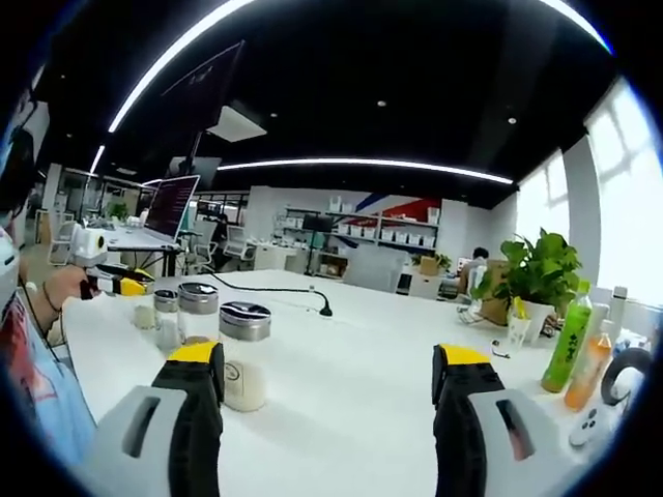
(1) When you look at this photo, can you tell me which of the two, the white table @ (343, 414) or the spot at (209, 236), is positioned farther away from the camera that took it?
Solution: The spot at (209, 236).
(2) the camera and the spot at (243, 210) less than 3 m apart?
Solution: Nope.
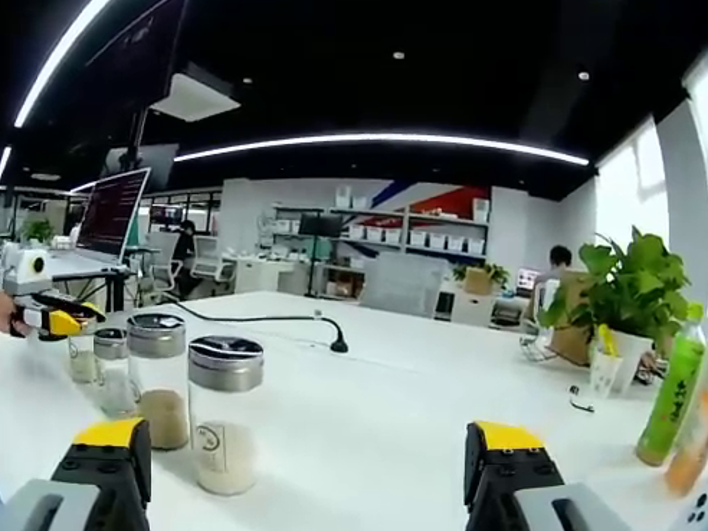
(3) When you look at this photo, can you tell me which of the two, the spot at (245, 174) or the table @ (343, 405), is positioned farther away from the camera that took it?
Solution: The spot at (245, 174).
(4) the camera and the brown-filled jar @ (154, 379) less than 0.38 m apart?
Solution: Yep.
